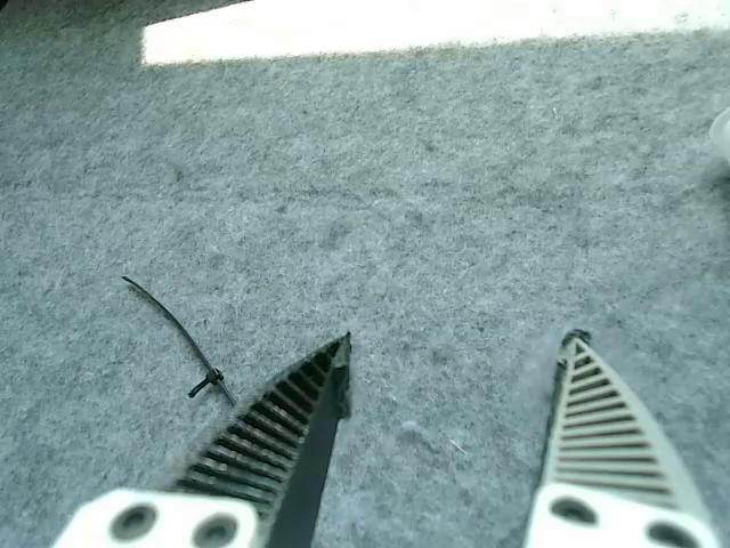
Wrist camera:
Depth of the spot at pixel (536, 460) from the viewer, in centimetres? ~15 centimetres
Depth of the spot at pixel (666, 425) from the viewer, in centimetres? ~15 centimetres
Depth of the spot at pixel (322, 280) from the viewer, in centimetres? ~20 centimetres
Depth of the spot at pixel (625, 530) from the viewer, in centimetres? ~7 centimetres
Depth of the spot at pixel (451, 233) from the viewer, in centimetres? ~19 centimetres
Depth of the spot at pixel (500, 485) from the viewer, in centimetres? ~15 centimetres
